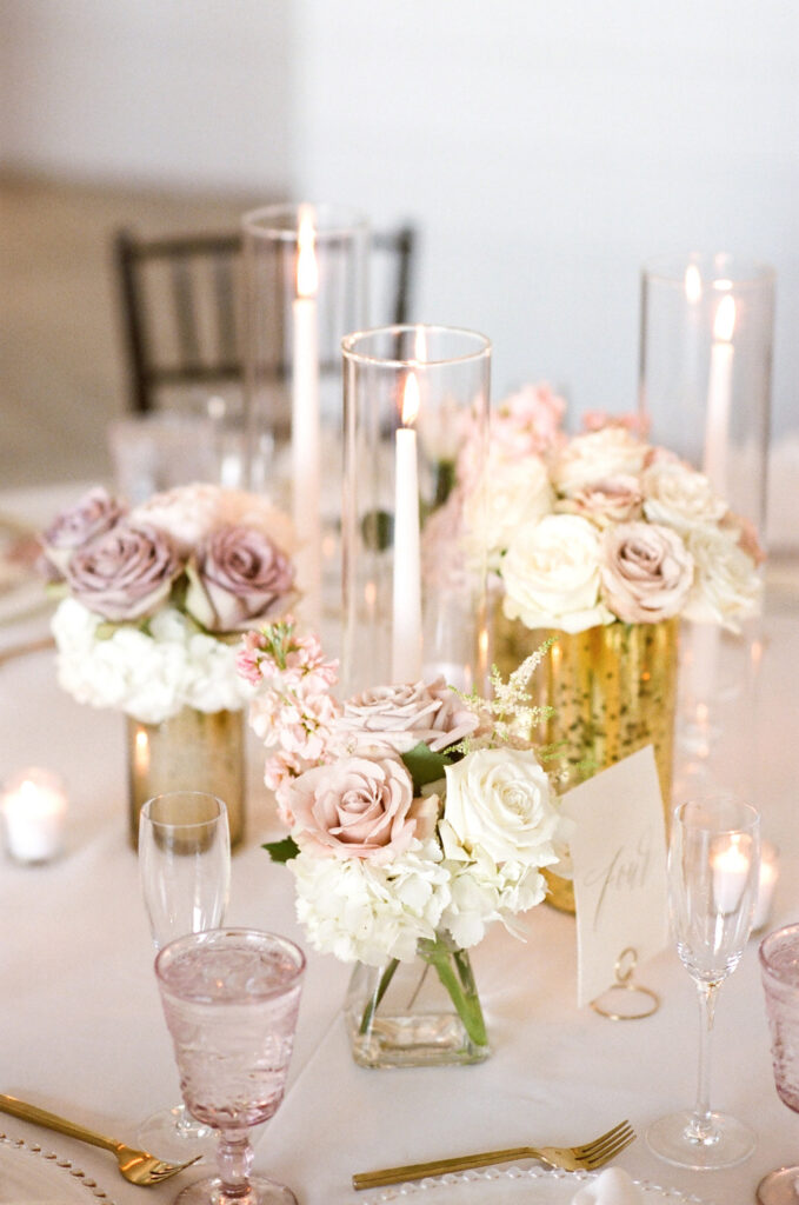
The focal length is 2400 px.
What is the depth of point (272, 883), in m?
1.591
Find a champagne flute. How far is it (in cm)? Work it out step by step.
Pixel: (707, 958)
Opposite edges: (700, 1167), (718, 796)
Apparent size = √((718 - 700)² + (1167 - 796)²) = 371 px
Actual size ≈ 20.2 cm
Depth = focal length × actual size / apparent size = 2400 × 20.2 / 371 = 130.7 cm
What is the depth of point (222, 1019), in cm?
121.4
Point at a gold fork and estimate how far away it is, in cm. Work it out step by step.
Pixel: (487, 1158)
Opposite edges: (352, 1180), (632, 1142)
Apparent size = √((632 - 352)² + (1180 - 1142)²) = 283 px
Actual size ≈ 15.4 cm
Depth = focal length × actual size / apparent size = 2400 × 15.4 / 283 = 130.6 cm
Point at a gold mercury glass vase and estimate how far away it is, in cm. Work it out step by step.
Pixel: (599, 700)
Opposite edges: (572, 910), (597, 628)
Apparent size = √((597 - 572)² + (910 - 628)²) = 283 px
Actual size ≈ 18.1 cm
Depth = focal length × actual size / apparent size = 2400 × 18.1 / 283 = 153.5 cm
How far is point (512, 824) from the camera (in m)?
1.293
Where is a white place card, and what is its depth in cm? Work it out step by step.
Pixel: (618, 870)
Opposite edges: (601, 993), (628, 757)
Apparent size = √((628 - 601)² + (993 - 757)²) = 238 px
Actual size ≈ 14.2 cm
Depth = focal length × actual size / apparent size = 2400 × 14.2 / 238 = 143.2 cm
